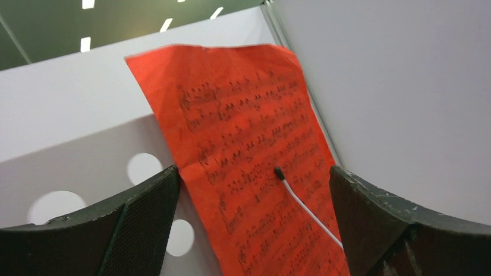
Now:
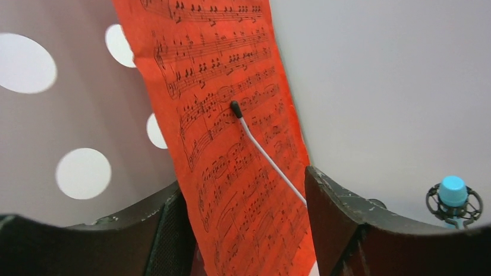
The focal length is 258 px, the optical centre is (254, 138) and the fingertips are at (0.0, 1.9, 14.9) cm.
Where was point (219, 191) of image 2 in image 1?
[266, 244]
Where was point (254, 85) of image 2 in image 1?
[293, 148]
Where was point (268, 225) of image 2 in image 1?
[315, 274]
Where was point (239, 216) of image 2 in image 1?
[286, 265]
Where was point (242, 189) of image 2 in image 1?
[288, 241]
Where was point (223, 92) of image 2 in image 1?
[268, 161]
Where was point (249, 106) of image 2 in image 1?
[290, 168]
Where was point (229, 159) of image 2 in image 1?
[275, 216]
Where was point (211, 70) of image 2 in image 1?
[257, 146]
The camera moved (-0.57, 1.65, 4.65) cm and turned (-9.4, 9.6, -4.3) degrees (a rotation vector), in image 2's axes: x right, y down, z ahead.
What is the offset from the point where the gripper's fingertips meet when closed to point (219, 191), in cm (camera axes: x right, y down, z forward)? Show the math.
Match in image 1: (266, 244)
Lens distortion: small
With the camera's turn undone = (266, 244) rotated by (9.4, -9.6, 4.3) degrees = (217, 197)
Shift in y = 197 - 191 = 6 px, too small to triangulate
Estimated depth ≈ 15.6 cm
Right of the camera = (x - centre x) · depth / focal length = (219 - 254) · 15.6 / 258 = -2.1 cm
Down from the camera = (y - centre y) · depth / focal length = (191 - 138) · 15.6 / 258 = 3.2 cm
From the fingertips = (right, down, depth) - fingertips = (-2.1, 3.2, 15.6) - (0.0, 1.9, 14.9) = (-2.1, 1.3, 0.7) cm
If I closed now, would that point be between the fingertips? maybe
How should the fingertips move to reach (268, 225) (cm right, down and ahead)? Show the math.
Match in image 1: (315, 274)
Lens distortion: small
With the camera's turn undone = (315, 274) rotated by (9.4, -9.6, 4.3) degrees = (260, 224)
Shift in x = 260 - 268 = -8 px, too small to triangulate
Estimated depth ≈ 20.9 cm
Right of the camera = (x - centre x) · depth / focal length = (268 - 254) · 20.9 / 258 = 1.1 cm
Down from the camera = (y - centre y) · depth / focal length = (225 - 138) · 20.9 / 258 = 7.0 cm
From the fingertips = (right, down, depth) - fingertips = (1.1, 7.0, 20.9) - (0.0, 1.9, 14.9) = (1.1, 5.1, 6.0) cm
If I closed now, would that point be between the fingertips? no
